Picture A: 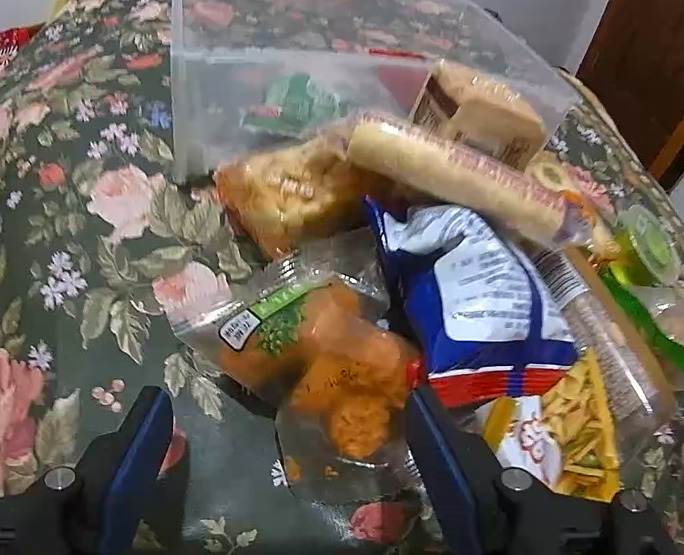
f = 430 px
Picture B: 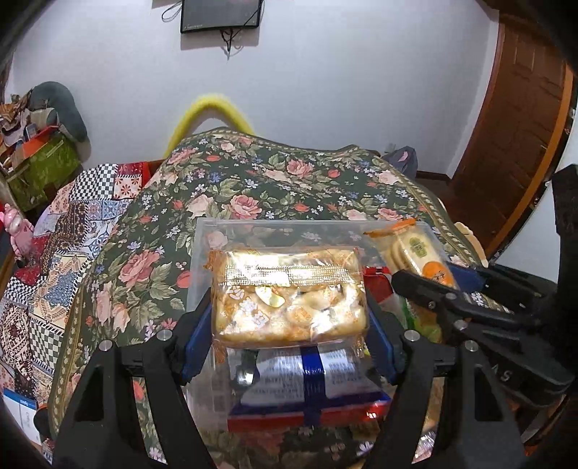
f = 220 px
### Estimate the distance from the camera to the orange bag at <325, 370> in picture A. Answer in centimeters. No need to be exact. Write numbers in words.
thirteen centimetres

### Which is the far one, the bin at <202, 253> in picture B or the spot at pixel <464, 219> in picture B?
the spot at pixel <464, 219> in picture B

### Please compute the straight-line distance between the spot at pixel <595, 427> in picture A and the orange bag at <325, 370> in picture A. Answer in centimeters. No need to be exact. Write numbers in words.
ten centimetres

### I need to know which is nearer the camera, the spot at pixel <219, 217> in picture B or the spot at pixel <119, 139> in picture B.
the spot at pixel <219, 217> in picture B

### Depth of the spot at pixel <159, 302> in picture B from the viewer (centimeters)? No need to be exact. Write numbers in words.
twenty centimetres

